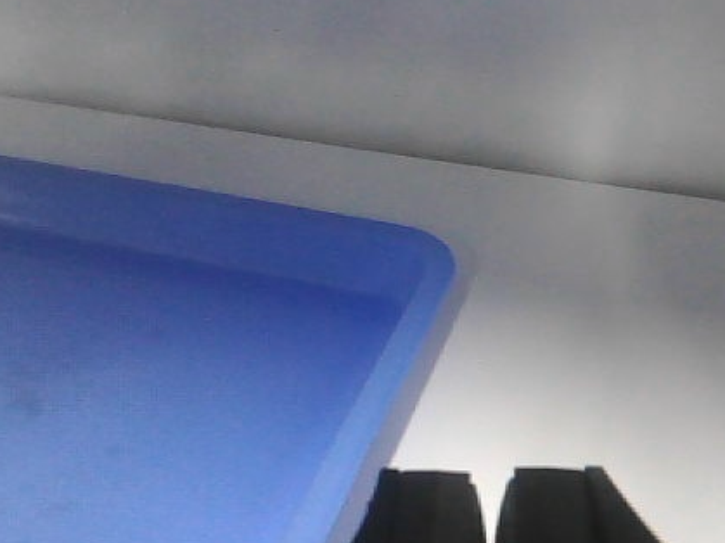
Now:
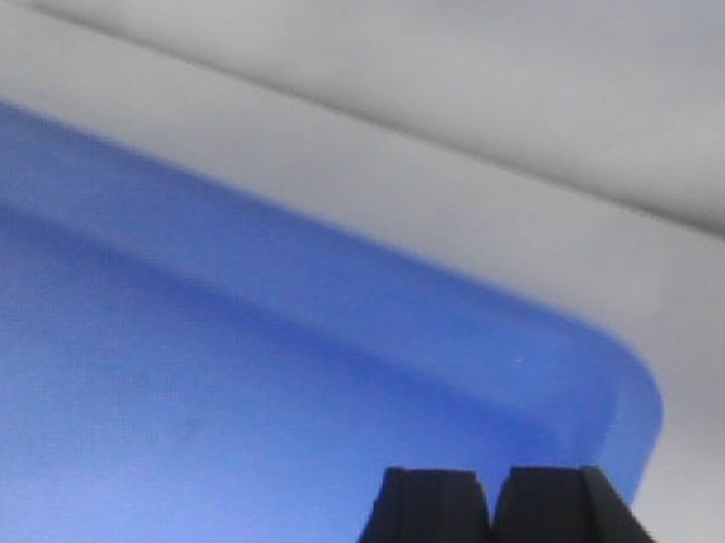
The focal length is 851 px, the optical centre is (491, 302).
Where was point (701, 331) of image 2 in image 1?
[501, 233]
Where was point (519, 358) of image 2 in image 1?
[366, 260]
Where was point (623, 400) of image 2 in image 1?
[429, 267]
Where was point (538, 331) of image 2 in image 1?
[374, 239]
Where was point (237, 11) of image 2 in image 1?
[140, 70]
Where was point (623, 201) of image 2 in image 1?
[450, 161]
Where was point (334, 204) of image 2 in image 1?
[234, 194]
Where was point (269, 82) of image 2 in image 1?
[173, 119]
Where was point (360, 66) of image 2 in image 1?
[240, 95]
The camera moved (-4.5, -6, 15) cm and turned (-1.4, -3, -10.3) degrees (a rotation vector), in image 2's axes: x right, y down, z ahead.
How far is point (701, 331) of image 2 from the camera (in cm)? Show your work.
In image 1: (501, 233)
Lens distortion: small
Without the rotation = (501, 233) rotated by (1.4, 3, 10.3) degrees = (560, 219)
Parallax in x = 560 - 701 = -141 px
Pixels from centre = 560 - 491 = 69 px
Depth = (focal length × move right - pixels from centre × move ahead) / parallax = (851 × (-4.5) - 69 × 15) / (-141) = (-3829.5 - 1035) / (-141) = -4864.5 / (-141) = 34.5 cm
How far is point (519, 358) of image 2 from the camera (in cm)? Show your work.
In image 1: (366, 260)
Lens distortion: small
Without the rotation = (366, 260) rotated by (1.4, 3, 10.3) degrees = (422, 222)
Parallax in y = 222 - 358 = -136 px
Pixels from centre = 222 - 302 = -80 px
Depth = (focal length × move down - pixels from centre × move ahead) / parallax = (851 × (-6) - (-80) × 15) / (-136) = (-5106 - (-1200)) / (-136) = -3906 / (-136) = 28.7 cm
